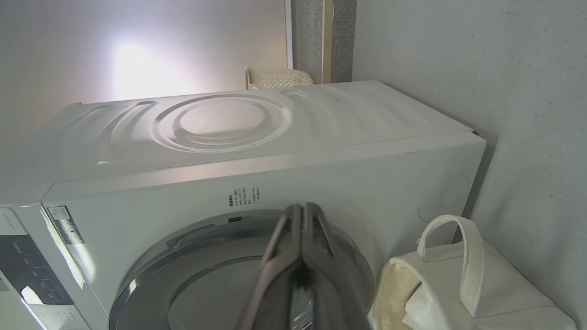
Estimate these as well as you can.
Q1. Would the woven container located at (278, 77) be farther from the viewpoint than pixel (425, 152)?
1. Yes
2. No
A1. 1

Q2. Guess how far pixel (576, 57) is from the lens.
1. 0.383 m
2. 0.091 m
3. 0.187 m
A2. 1

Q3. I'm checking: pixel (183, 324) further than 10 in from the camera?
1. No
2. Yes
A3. 2

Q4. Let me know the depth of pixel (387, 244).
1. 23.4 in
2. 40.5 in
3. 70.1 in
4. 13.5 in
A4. 1

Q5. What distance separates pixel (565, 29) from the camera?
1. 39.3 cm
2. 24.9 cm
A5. 1

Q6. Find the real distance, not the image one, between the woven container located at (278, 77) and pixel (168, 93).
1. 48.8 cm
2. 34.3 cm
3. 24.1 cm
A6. 1

